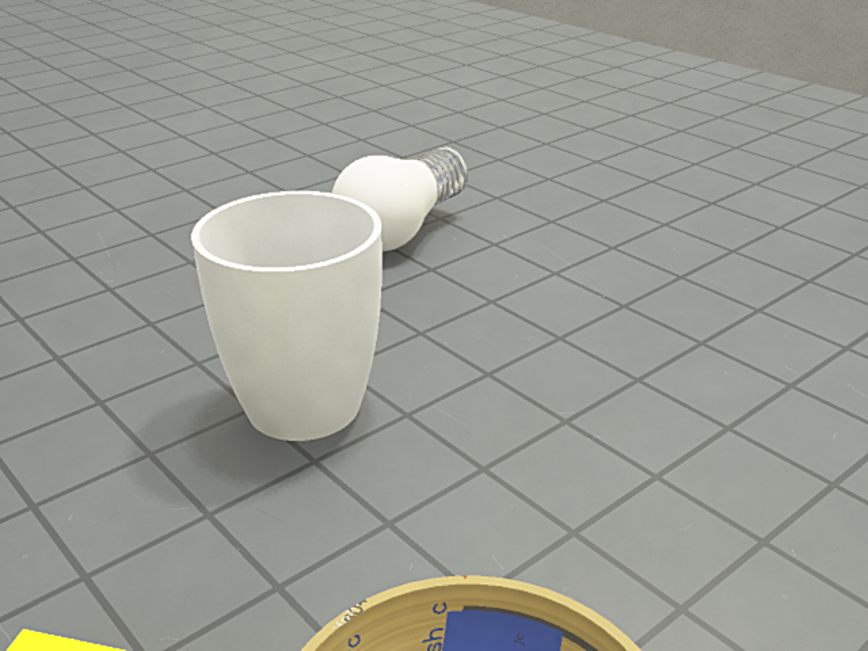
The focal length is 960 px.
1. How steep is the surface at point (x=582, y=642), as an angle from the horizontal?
73°.
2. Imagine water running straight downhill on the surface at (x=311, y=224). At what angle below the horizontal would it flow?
88°.
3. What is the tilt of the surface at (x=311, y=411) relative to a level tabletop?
76°.
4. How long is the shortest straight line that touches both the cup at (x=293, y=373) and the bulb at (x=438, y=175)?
84mm.
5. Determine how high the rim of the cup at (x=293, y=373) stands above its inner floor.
69mm.
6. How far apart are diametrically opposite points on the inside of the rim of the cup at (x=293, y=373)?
57mm.
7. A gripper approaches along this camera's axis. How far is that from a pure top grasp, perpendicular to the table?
59°.
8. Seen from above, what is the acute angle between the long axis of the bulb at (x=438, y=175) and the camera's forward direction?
39°.
